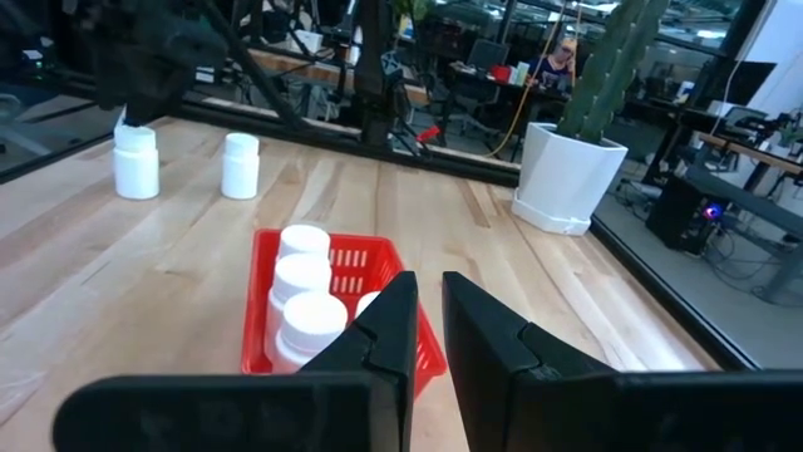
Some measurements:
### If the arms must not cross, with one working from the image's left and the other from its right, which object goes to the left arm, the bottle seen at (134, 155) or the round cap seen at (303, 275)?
the bottle

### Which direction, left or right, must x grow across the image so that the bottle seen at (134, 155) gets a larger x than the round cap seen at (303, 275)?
left

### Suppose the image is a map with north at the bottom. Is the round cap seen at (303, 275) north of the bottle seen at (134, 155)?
yes

